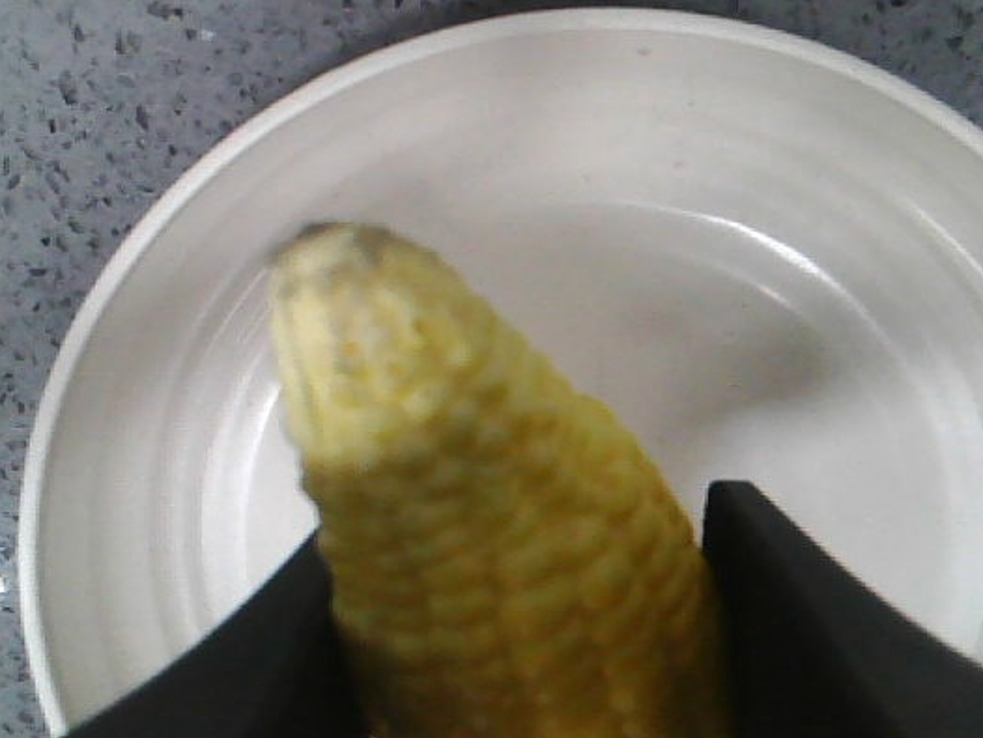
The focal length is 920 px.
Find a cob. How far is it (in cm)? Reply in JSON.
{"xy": [527, 604], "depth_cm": 8.6}
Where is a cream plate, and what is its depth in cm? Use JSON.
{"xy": [830, 301], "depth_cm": 16.7}
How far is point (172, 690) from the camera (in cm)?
7.4
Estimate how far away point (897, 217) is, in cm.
15.6
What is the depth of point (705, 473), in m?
0.175
